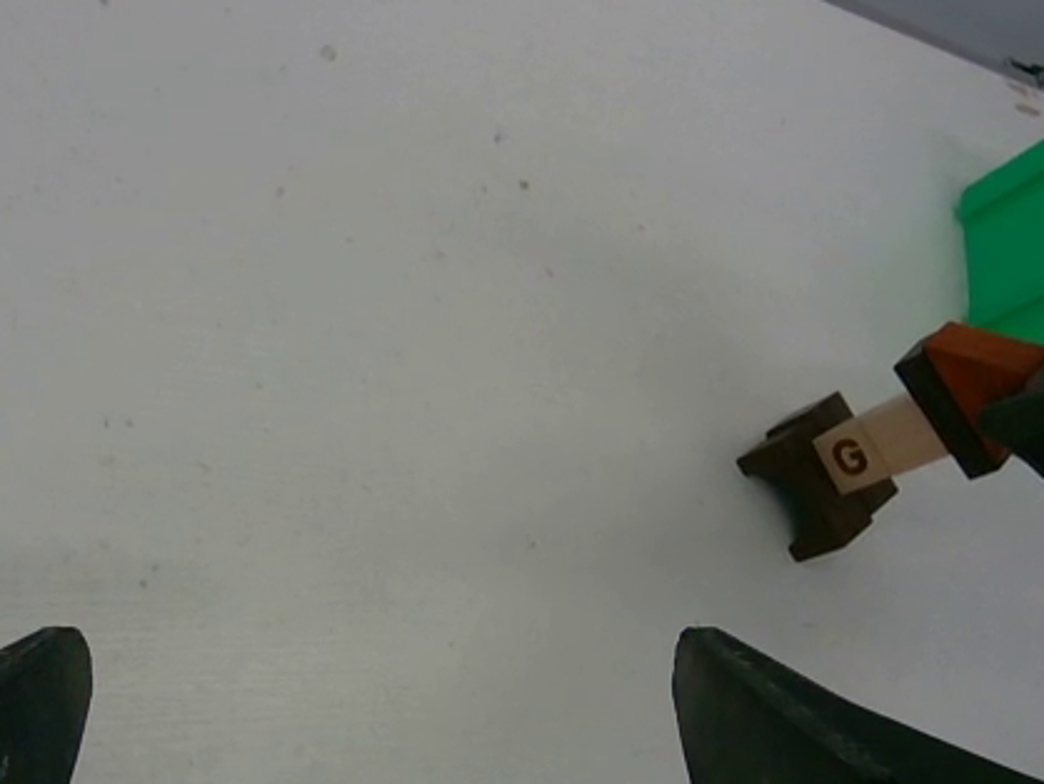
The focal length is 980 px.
the light tan block located at 872,448 width, estimated	3.2 centimeters
the light tan block located at 872,448 overall length	5.0 centimeters
which farther the reddish-brown block located at 980,380 or the dark brown block located at 820,493	The dark brown block
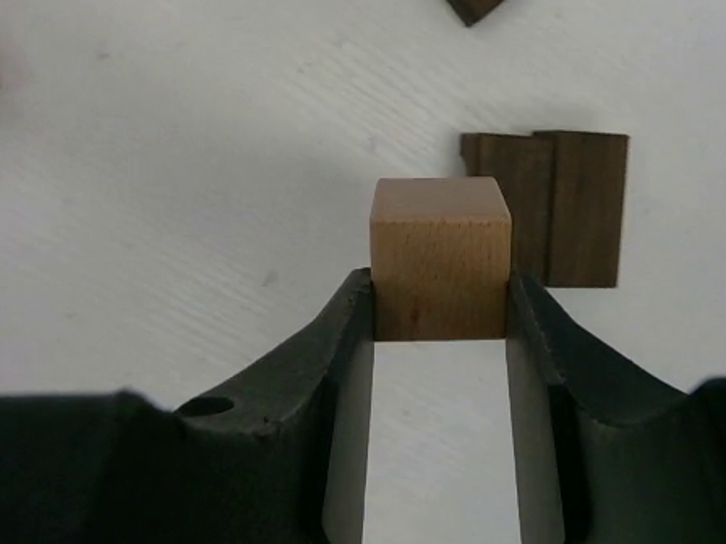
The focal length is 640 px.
the smooth tan lettered cube width, estimated	2.9 centimeters
which farther the notched dark block or the smooth tan lettered cube	The notched dark block
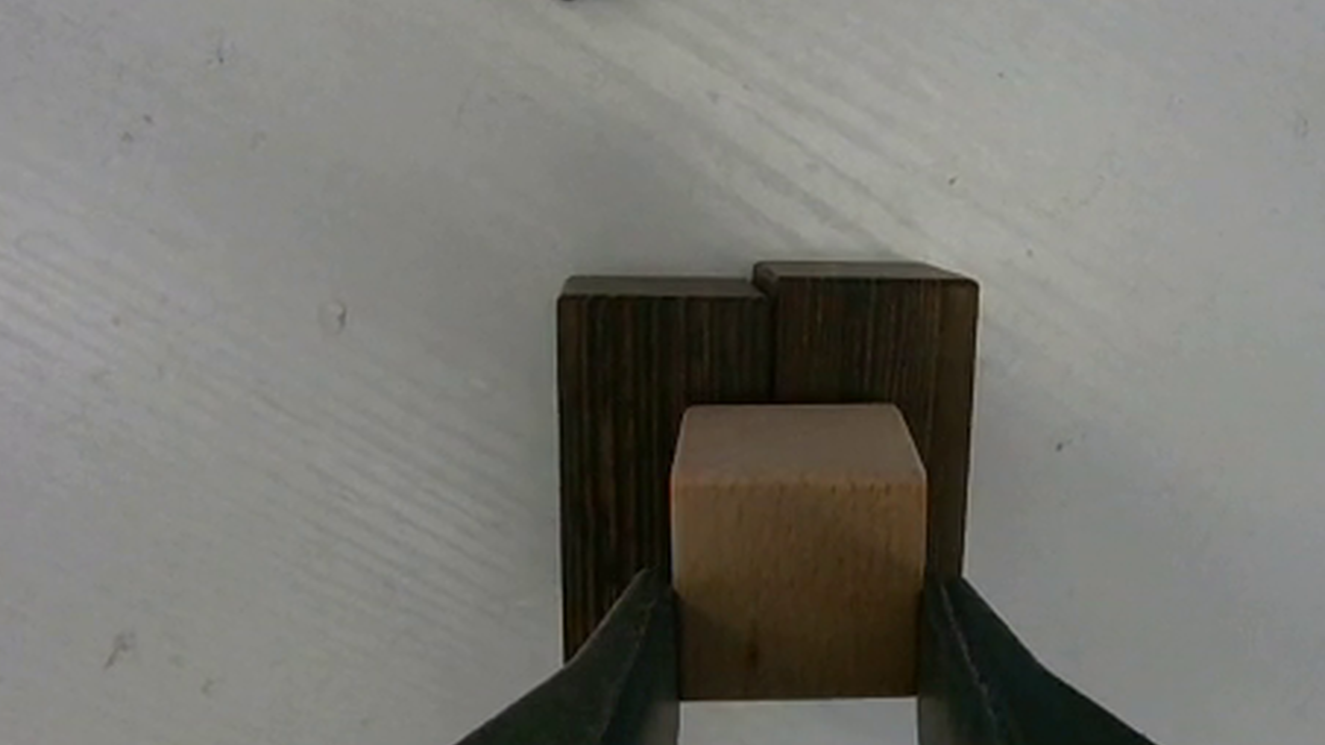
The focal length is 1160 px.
the light tan cube width, estimated	2.9 centimeters
which farther the light tan cube or the white tabletop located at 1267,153	The white tabletop
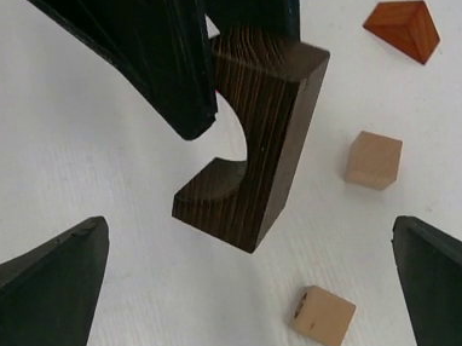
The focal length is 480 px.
the reddish-brown wooden wedge width, estimated	5.6 centimeters
which farther the dark brown wooden arch block or the reddish-brown wooden wedge	The reddish-brown wooden wedge
